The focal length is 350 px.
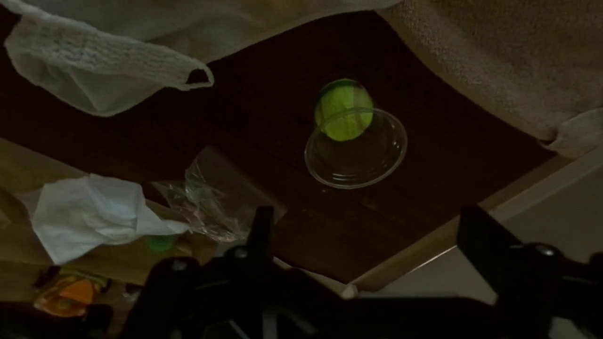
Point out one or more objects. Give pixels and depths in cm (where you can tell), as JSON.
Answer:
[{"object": "clear plastic wrapper", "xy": [207, 197]}, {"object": "clear plastic cup", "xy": [356, 183]}, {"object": "yellow-green tennis ball", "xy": [346, 111], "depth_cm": 32.2}]

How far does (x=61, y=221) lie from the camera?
1.476 feet

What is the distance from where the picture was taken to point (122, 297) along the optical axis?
24.05 inches

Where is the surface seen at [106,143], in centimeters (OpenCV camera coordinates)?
(-23.7, -3.4, 41.5)

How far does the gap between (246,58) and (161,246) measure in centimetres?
30.5

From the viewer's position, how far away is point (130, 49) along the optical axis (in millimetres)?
295

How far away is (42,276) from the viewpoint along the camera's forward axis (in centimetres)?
55.5

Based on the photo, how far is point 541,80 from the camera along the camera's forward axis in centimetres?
39.1

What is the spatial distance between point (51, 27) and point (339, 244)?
502 millimetres

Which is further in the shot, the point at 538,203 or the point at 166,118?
the point at 538,203

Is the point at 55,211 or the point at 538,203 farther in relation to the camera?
the point at 538,203

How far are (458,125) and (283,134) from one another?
22.6 cm

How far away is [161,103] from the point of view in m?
0.384

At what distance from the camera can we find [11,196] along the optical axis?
0.444 metres

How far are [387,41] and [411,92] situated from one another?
0.247 ft

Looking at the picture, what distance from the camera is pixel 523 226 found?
1.809 metres

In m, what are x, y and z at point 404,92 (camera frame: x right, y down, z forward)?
(0.117, -0.093, 0.404)

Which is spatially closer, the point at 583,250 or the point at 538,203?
the point at 583,250
